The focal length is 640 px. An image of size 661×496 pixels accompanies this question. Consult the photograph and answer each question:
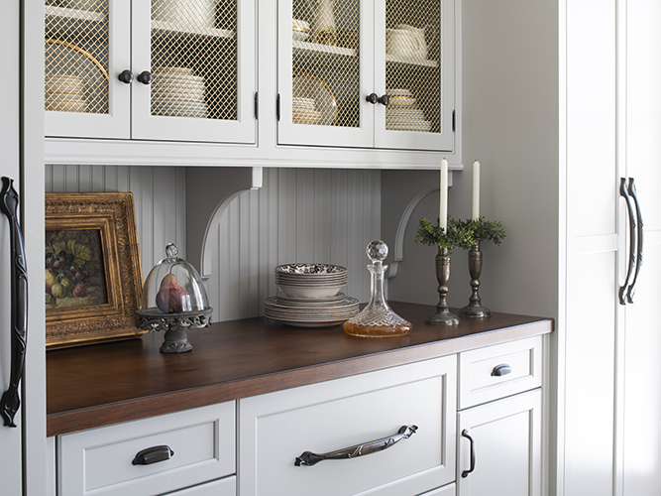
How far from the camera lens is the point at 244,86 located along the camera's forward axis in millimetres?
1619

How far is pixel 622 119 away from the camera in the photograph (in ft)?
7.31

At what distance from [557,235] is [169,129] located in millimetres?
1193

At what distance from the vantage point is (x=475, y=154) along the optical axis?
2180 mm

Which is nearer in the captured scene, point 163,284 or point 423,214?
point 163,284

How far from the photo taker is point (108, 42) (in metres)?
1.40

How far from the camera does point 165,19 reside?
148 centimetres

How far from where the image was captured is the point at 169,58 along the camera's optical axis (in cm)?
150

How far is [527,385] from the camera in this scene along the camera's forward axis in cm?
194

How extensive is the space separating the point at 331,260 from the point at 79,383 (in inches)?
44.7

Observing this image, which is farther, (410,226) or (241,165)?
(410,226)

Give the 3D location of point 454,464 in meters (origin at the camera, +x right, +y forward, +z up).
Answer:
(0.33, 1.73, -0.58)

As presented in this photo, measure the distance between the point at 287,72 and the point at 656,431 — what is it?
1.96m

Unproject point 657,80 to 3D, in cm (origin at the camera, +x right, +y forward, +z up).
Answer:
(122, 241, 62)

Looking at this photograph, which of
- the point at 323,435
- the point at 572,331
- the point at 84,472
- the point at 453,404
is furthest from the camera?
the point at 572,331

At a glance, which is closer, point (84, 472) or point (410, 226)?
point (84, 472)

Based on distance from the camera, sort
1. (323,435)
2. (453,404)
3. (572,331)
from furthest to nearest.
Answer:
(572,331) → (453,404) → (323,435)

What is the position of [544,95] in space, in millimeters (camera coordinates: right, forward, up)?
(661, 1990, 470)

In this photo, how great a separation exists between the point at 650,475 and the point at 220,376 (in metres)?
1.98

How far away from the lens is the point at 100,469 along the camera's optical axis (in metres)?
1.10

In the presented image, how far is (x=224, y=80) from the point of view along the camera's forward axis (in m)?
1.60

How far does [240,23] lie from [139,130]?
390mm

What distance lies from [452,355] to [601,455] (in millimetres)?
886
